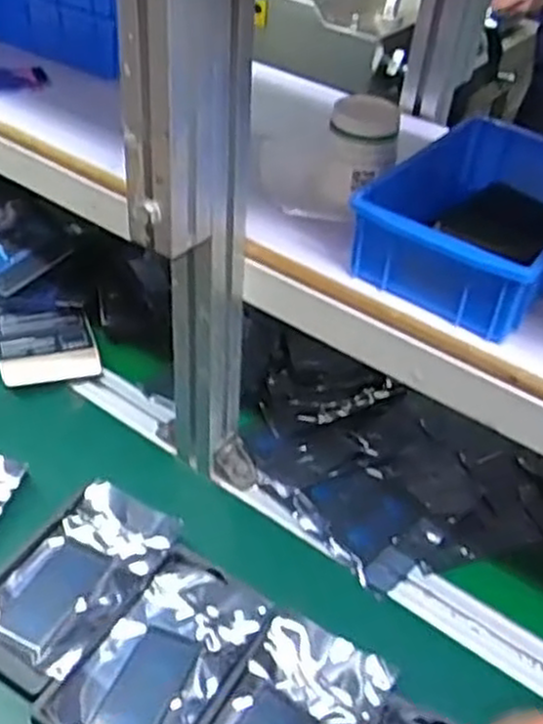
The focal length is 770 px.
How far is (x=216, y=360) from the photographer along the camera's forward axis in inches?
24.31

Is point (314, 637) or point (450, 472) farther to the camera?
point (450, 472)

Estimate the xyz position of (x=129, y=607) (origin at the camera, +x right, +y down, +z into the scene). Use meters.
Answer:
(-0.105, 0.181, 0.584)

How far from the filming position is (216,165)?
499mm

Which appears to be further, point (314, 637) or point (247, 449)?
point (247, 449)

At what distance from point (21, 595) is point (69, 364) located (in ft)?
0.81

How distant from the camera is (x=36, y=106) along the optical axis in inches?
28.66

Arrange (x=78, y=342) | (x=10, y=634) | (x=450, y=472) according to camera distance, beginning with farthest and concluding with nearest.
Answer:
(x=78, y=342), (x=450, y=472), (x=10, y=634)

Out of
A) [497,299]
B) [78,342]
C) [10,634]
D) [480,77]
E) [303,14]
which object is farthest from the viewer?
[480,77]

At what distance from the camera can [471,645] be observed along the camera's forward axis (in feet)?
1.96

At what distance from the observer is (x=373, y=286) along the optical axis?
54.0cm

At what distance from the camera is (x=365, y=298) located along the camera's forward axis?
539 mm

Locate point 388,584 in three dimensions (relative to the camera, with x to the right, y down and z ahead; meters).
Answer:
(0.094, 0.178, 0.630)

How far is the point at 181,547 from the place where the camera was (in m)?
0.62

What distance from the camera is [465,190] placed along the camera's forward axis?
0.64 m

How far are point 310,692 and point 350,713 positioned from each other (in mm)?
32

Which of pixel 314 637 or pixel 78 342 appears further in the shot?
pixel 78 342

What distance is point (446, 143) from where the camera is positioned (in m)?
0.60

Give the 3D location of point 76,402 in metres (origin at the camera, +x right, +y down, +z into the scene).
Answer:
(-0.189, 0.038, 0.753)

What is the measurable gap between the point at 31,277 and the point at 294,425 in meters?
0.32

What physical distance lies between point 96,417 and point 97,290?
0.528ft

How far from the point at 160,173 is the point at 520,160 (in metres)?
0.31

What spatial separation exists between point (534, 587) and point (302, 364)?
29.6 centimetres
